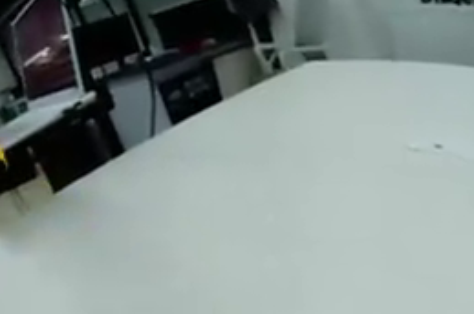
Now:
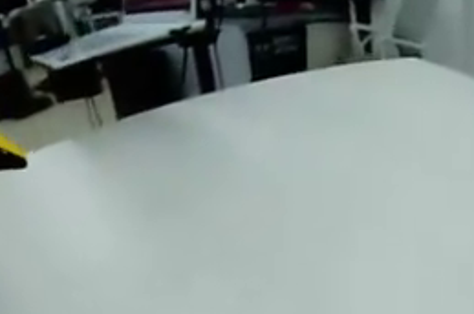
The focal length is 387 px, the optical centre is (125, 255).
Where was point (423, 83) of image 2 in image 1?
[320, 81]
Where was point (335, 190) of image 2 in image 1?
[228, 221]
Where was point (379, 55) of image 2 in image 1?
[285, 68]
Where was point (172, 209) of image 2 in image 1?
[79, 280]
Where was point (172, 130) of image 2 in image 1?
[80, 205]
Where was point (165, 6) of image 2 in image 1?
[58, 86]
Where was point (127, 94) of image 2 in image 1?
[61, 168]
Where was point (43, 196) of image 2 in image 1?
out of view
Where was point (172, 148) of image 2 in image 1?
[79, 223]
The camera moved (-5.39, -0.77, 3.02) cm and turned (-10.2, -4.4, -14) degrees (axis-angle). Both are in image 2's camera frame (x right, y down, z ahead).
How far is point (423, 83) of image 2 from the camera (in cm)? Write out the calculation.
In image 1: (320, 81)
Lens distortion: too large to triangulate
Depth ~ 55.7 cm
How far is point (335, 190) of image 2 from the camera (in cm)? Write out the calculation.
In image 1: (228, 221)
Lens distortion: too large to triangulate
Depth ~ 31.3 cm
